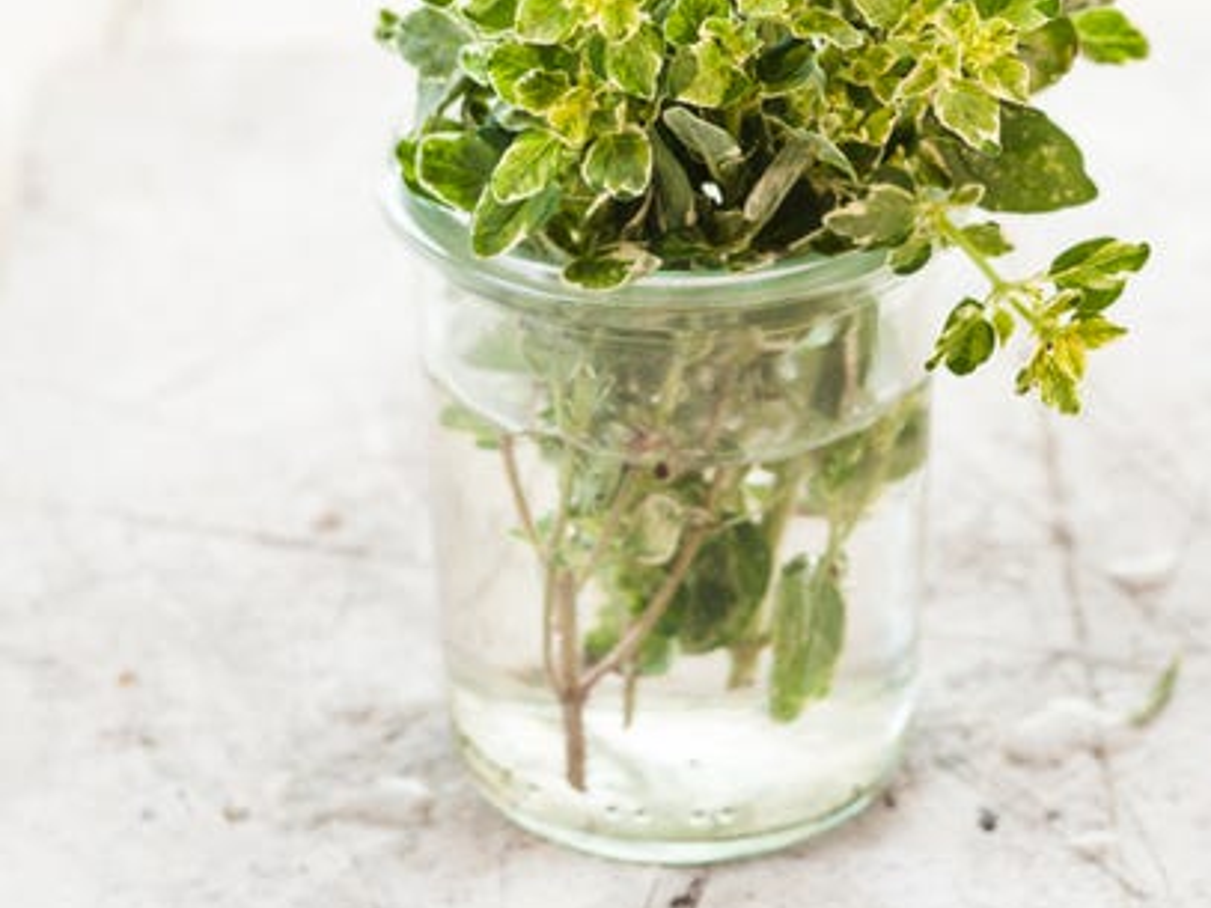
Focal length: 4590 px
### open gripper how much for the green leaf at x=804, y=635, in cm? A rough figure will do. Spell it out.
One centimetre.

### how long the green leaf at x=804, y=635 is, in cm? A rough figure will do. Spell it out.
Two centimetres.

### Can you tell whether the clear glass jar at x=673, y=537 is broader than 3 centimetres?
Yep.

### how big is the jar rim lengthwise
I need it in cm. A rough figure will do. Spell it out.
Seven centimetres.

